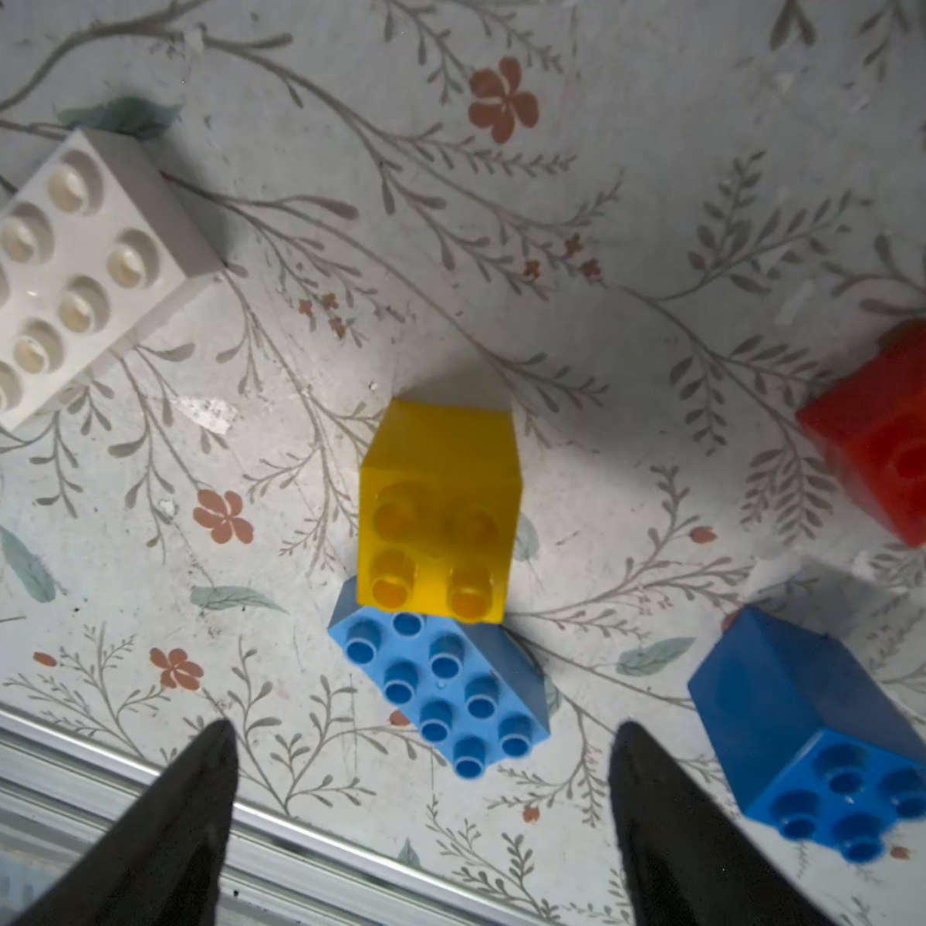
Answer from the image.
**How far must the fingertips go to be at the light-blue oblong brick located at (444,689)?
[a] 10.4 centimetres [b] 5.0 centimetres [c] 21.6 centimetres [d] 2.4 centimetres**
b

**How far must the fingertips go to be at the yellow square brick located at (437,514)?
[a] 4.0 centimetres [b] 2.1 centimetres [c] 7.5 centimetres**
a

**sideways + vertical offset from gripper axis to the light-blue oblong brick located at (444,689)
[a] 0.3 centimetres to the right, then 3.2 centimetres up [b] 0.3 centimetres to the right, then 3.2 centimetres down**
b

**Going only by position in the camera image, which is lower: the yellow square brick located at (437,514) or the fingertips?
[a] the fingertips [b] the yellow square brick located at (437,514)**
a

